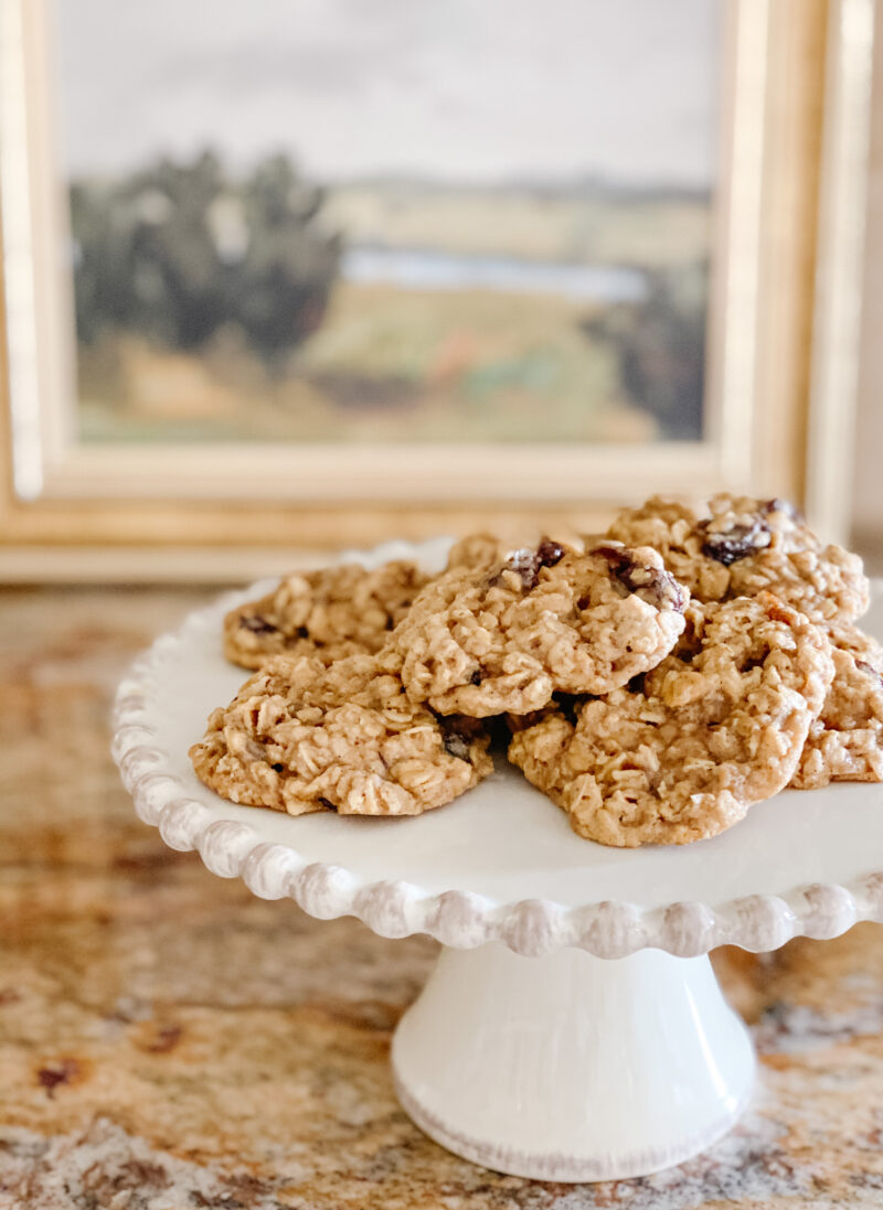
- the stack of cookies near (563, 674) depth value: 0.389 m
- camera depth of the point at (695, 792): 0.376 m
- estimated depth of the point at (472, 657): 0.394 m
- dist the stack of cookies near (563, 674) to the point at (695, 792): 0.038 m
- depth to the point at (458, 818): 0.389 m
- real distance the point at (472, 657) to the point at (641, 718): 0.039 m
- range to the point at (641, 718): 0.393 m
